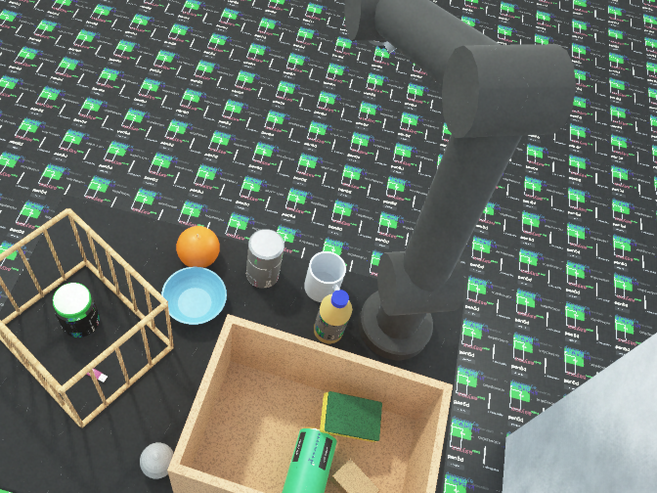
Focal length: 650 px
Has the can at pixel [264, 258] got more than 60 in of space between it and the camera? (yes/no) no
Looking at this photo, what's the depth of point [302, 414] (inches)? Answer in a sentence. From the lens, point [302, 414] is about 45.6 in away.
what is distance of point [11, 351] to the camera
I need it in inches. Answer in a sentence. In camera coordinates, point [11, 351] has a depth of 44.5 in.
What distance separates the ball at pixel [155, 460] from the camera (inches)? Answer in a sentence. From where the picture was taken, the ball at pixel [155, 460] is about 40.5 in away.
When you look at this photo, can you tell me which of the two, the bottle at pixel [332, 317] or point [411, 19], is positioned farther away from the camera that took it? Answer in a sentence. Comparing point [411, 19] and the bottle at pixel [332, 317], the more distant object is the bottle at pixel [332, 317].
